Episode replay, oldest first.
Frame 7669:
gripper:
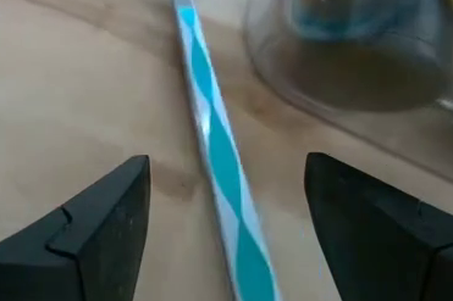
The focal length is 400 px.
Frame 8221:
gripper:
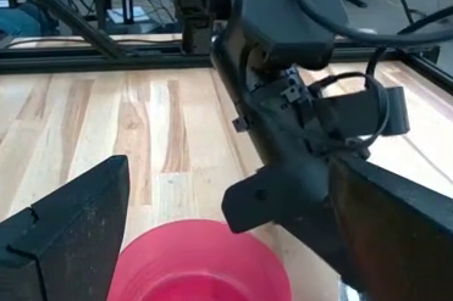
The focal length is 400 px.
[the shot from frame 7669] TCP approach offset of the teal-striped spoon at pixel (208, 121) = 2.1 centimetres.
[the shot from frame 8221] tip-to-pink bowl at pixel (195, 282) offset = Left 1.4 centimetres, down 17.6 centimetres, forward 14.2 centimetres.
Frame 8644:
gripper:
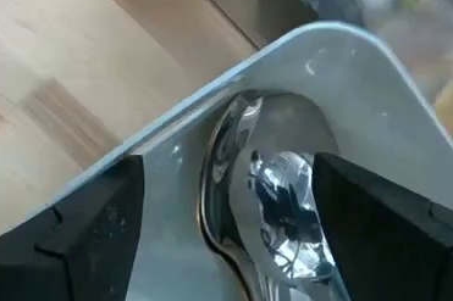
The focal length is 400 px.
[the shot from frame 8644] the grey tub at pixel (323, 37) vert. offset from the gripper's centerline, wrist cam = Up 3.5 centimetres.
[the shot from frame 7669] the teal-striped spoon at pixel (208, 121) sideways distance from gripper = Left 0.8 centimetres.
